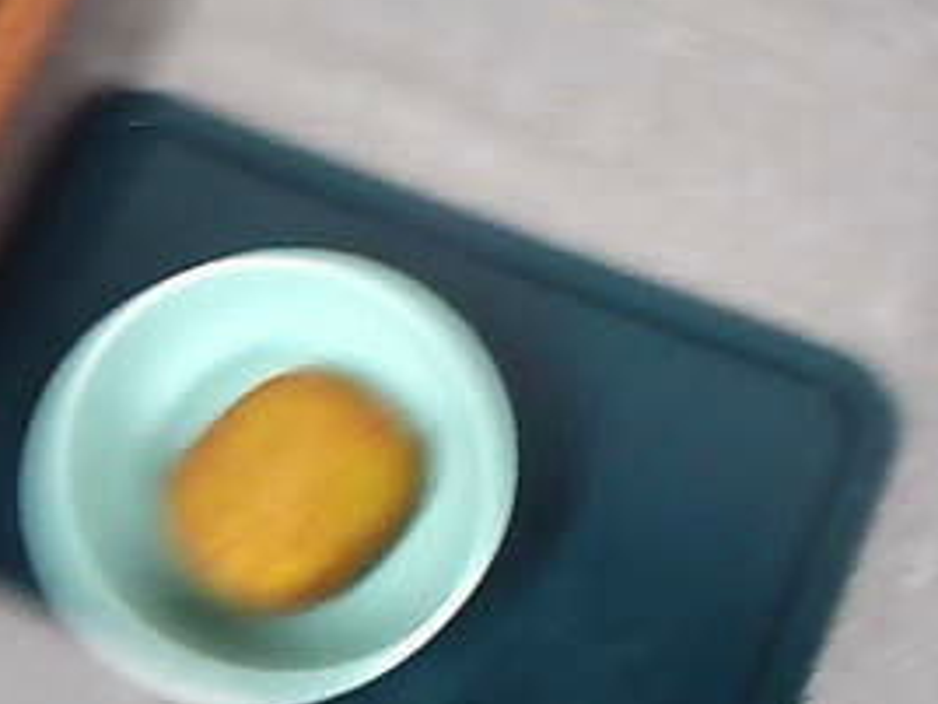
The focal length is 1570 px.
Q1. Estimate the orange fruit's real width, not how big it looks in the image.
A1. 7 cm

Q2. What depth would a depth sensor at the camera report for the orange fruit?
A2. 41 cm

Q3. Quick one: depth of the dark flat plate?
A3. 45 cm

